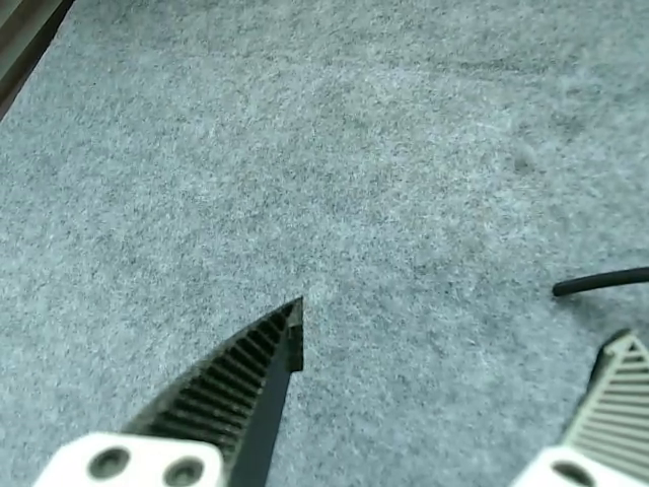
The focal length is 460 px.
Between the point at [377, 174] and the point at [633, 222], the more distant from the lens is the point at [377, 174].
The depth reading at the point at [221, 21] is 26 cm.
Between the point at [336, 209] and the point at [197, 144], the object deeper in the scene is the point at [197, 144].
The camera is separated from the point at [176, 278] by 20 cm.
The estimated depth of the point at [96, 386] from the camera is 20 cm.
